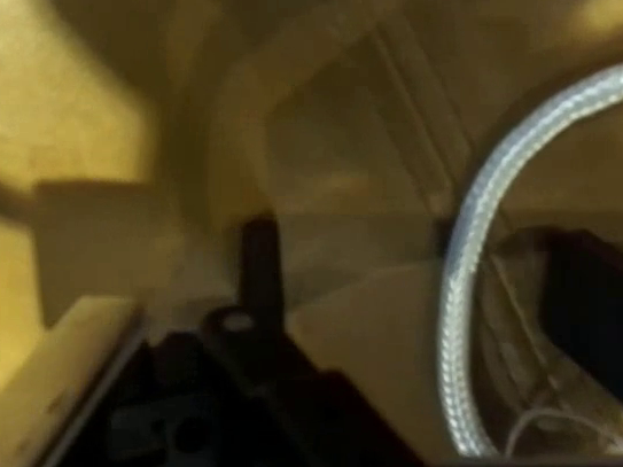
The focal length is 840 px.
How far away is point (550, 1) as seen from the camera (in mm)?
135

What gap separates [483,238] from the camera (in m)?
0.15

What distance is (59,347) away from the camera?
11.7 centimetres

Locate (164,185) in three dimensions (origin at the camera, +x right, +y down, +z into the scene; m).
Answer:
(-0.026, -0.009, 0.146)

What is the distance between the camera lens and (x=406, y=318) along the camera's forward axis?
16.1 centimetres

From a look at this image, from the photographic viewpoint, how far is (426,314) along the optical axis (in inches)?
6.37

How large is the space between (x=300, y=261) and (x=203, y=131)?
0.100 ft

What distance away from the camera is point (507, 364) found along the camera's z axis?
0.17 metres

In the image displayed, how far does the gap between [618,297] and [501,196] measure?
0.03 metres

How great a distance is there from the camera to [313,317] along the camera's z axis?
0.16 metres

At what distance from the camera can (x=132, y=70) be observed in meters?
0.14

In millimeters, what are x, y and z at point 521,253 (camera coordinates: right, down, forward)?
(38, 3, 156)

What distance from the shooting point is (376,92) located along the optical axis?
5.53 inches

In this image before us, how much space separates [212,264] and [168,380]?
37mm

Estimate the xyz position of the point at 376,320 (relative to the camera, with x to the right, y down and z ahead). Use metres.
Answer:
(0.012, 0.016, 0.161)

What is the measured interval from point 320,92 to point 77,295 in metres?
0.06

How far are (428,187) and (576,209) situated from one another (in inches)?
1.08

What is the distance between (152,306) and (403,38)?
67 mm
